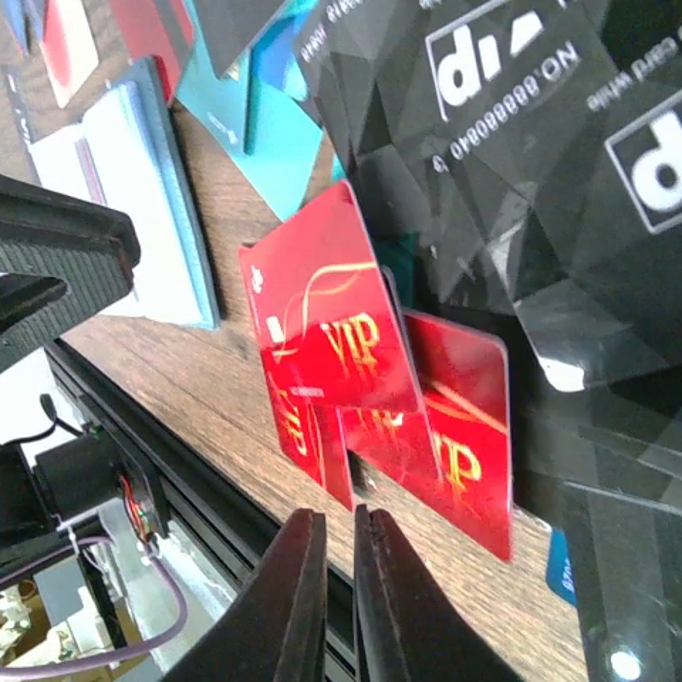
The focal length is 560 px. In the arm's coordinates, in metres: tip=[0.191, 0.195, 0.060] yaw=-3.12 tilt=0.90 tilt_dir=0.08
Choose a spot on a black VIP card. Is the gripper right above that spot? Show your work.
Black VIP card: at (235, 24)
Going straight down, the gripper lands at: (493, 447)
Offset right in the image ≈ -0.098 m
Offset up in the image ≈ 0.082 m
Image right, in the arm's axes = (cos(yaw), sin(yaw)) = (cos(-3.12), sin(-3.12)) = (-1.000, -0.022)
Image up, in the arm's axes = (-sin(yaw), cos(yaw)) = (0.022, -1.000)
Move = offset right * image right + offset up * image up = -0.098 * (-1.000, -0.022) + 0.082 * (0.022, -1.000) = (0.100, -0.080) m
Goal = tip + move = (0.191, 0.195) + (0.100, -0.080) = (0.291, 0.115) m
Length of the move = sqrt(0.100^2 + (-0.080)^2) = 0.128 m
Lined up (within 0.02 m)? 0.128 >= 0.02, so no
